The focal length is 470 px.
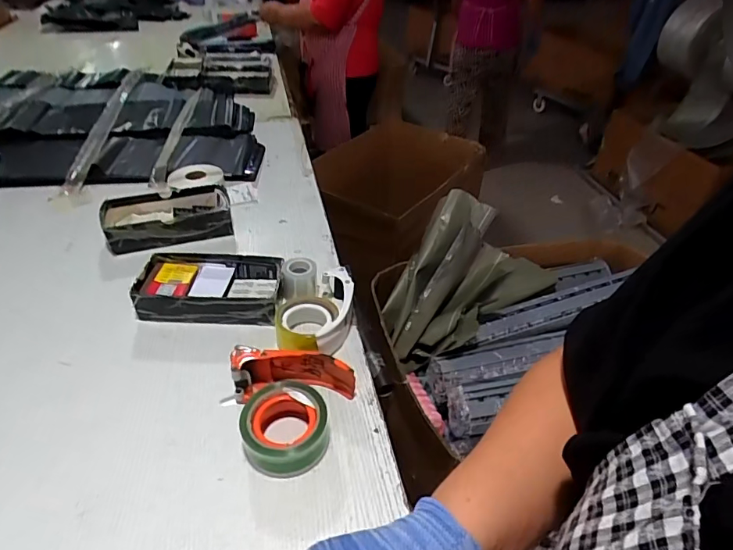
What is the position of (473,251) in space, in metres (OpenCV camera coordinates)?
(0.257, -0.057, 1.120)

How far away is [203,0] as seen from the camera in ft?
8.073

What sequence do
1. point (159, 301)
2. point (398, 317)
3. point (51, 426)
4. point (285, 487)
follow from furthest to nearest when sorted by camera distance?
point (398, 317)
point (159, 301)
point (51, 426)
point (285, 487)

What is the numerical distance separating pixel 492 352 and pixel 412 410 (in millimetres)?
244

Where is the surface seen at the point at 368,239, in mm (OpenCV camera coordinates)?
(6, -104, 1371)

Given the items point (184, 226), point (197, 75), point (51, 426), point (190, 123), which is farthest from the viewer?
point (197, 75)

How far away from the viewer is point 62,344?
0.665 m

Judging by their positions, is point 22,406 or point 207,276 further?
point 207,276

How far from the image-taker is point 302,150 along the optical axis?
1133mm

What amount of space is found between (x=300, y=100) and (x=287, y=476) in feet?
6.303

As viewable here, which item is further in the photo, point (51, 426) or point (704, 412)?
point (51, 426)

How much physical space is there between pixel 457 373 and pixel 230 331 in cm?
48.5

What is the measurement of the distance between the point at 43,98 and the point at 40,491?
3.812 ft

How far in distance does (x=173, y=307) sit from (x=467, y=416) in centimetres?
57.0

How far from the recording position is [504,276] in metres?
1.207

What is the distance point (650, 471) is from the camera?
208 millimetres

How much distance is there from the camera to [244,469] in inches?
20.93

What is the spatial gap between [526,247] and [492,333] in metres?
0.372

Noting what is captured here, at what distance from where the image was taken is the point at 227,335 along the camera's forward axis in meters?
0.695

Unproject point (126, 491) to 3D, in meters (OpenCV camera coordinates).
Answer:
(-0.261, 0.237, 0.512)

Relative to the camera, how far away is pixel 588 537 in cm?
22.1

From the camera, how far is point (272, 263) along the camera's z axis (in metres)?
0.754
